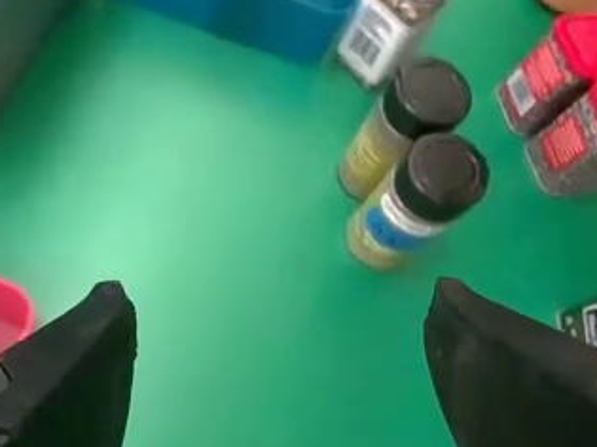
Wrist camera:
Determine whether pixel 300,245 or pixel 503,349 is closer to the camera.
=> pixel 503,349
What's the camera depth reading for pixel 8,305?
=> 30.6 centimetres
Give the depth of pixel 124,379 relative to the camera.
=> 9.2 centimetres
Distance from camera to pixel 505,222: does it exceed 110 centimetres? Write 1 for yes and 0 for no.
=> 0
How far from the camera would you say pixel 482,283 is?
=> 42.6 centimetres
